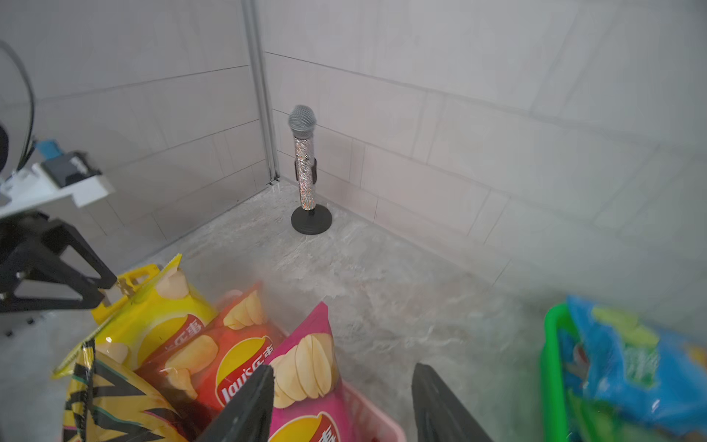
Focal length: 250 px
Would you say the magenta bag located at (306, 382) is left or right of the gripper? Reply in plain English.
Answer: I'm going with left.
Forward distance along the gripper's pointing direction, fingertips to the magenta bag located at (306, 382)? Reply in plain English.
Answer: 0.095 m in the pointing direction.
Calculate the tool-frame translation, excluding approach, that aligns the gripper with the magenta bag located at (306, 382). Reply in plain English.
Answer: Go 0.038 m to the left and 0.145 m down.
